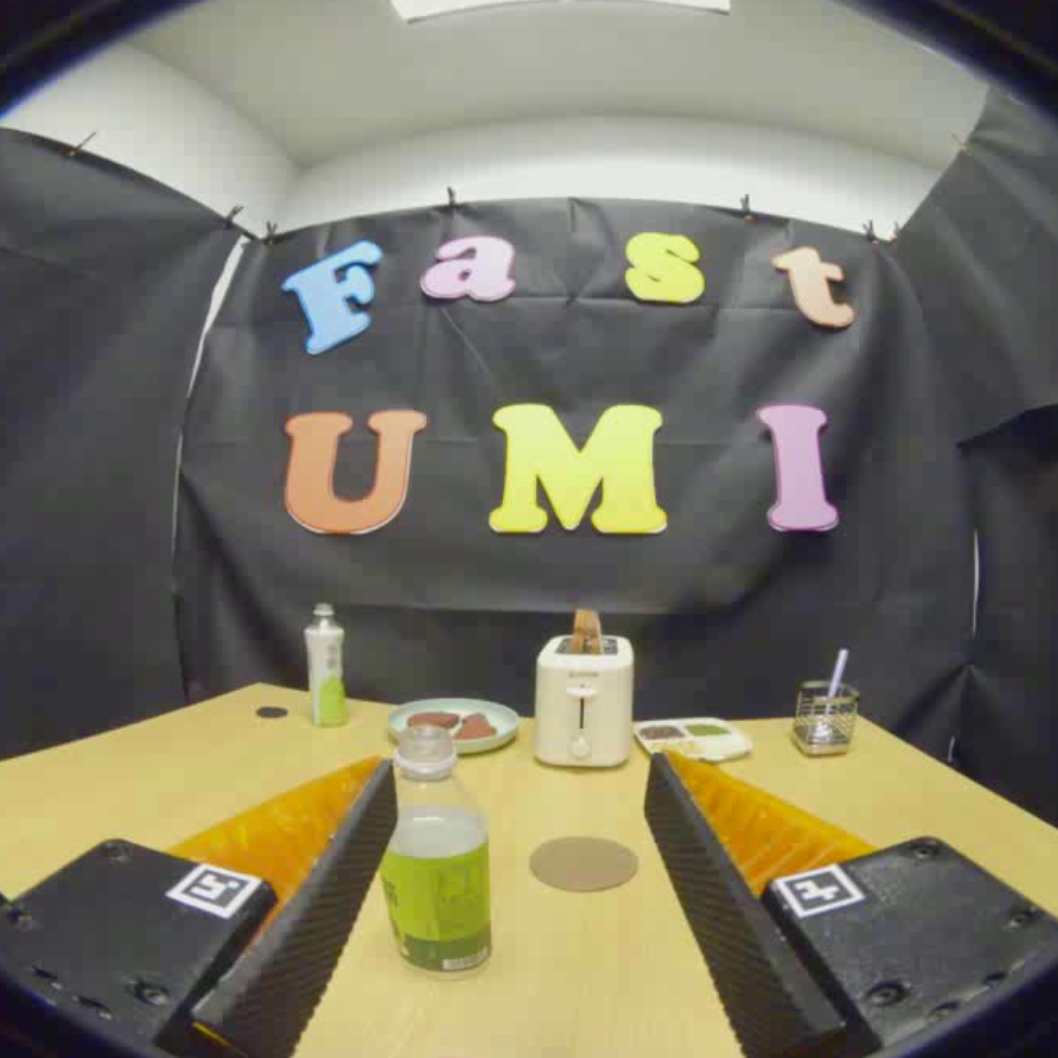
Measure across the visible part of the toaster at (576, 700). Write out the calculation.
True size ~ 11.4 cm
Opposite edges: (535, 700), (630, 700)
Size in pixels = 630 - 535 = 95 px
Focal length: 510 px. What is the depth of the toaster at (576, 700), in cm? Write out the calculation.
Depth = focal length * true size / size in pixels = 510 * 11.4 / 95 = 61.2 cm
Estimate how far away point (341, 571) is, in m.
0.94
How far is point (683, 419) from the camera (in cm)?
92.3
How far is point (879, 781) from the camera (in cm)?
44.1
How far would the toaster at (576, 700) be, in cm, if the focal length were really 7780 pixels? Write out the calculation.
Depth = focal length * true size / size in pixels = 7780 * 11.4 / 95 = 933.6 cm
